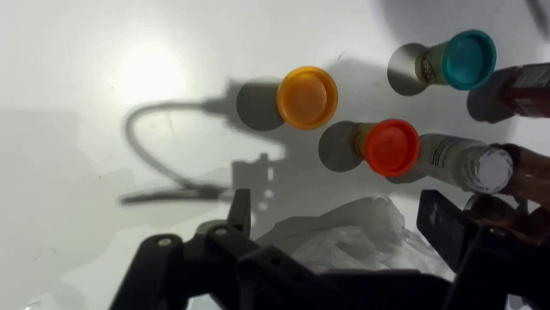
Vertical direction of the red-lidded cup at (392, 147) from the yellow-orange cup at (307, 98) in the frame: down
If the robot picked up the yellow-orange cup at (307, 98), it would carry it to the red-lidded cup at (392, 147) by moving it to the right in the frame.
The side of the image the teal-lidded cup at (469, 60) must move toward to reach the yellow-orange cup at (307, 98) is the left.
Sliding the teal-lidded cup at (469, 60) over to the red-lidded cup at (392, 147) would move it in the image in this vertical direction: down.
